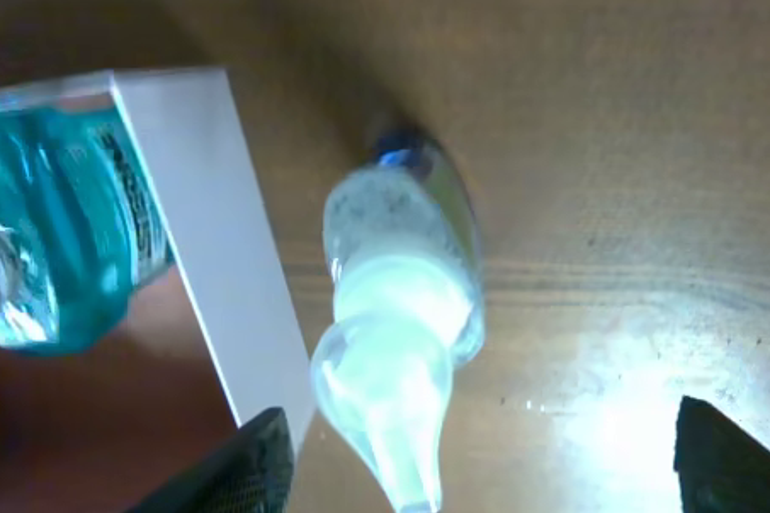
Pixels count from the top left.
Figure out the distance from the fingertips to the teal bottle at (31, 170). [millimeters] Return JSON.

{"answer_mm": 145}

